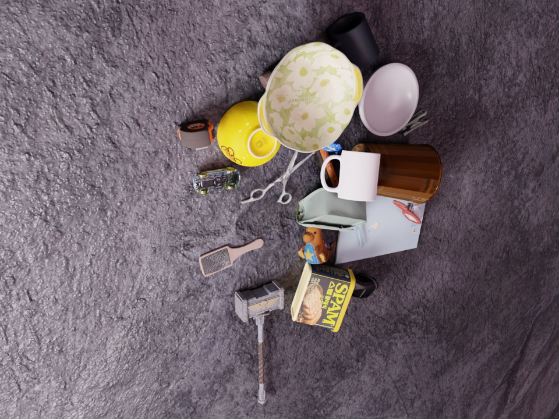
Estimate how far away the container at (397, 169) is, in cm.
113.9
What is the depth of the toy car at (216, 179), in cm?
96.7
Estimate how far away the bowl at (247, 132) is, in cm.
95.3
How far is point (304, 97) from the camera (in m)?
0.906
